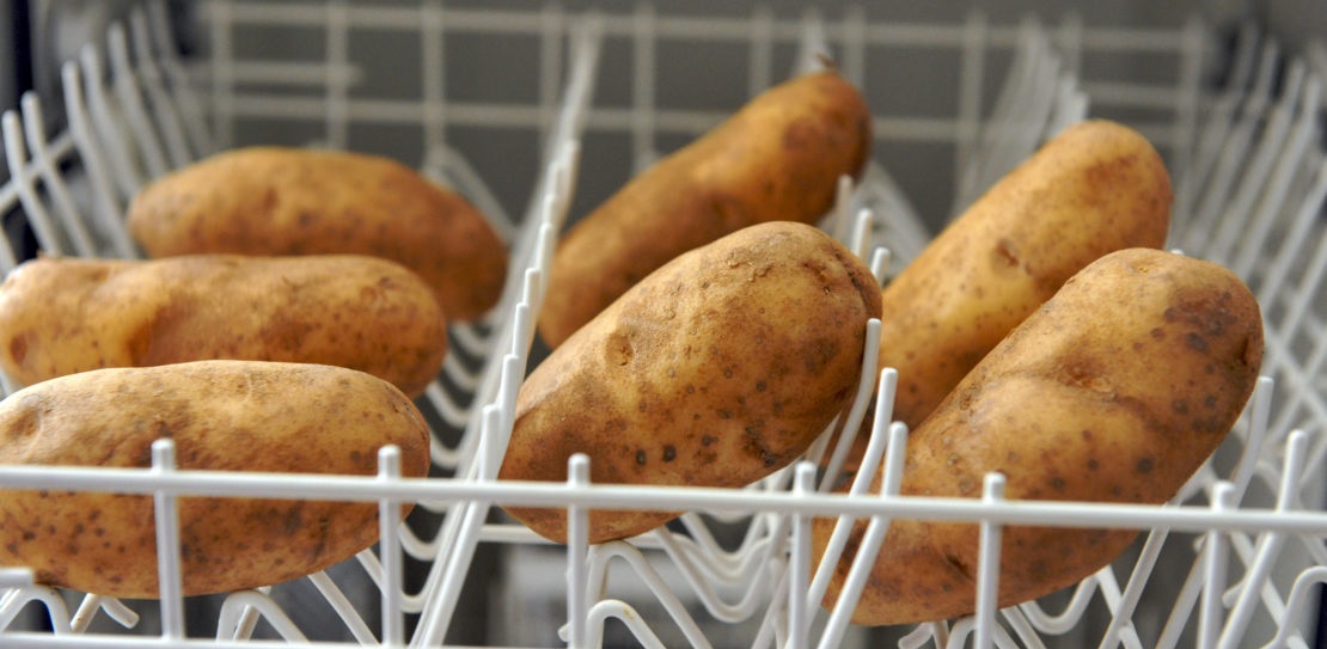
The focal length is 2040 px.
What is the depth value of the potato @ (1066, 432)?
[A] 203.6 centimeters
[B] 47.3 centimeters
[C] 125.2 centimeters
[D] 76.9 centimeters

[B]

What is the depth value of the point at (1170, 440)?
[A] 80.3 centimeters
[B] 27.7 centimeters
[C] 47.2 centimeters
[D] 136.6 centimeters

[C]

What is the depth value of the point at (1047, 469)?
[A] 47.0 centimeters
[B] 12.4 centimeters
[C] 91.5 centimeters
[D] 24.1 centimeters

[A]

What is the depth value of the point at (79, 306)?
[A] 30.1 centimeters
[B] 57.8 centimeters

[B]

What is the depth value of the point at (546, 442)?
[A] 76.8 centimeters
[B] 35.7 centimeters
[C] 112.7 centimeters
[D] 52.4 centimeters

[D]

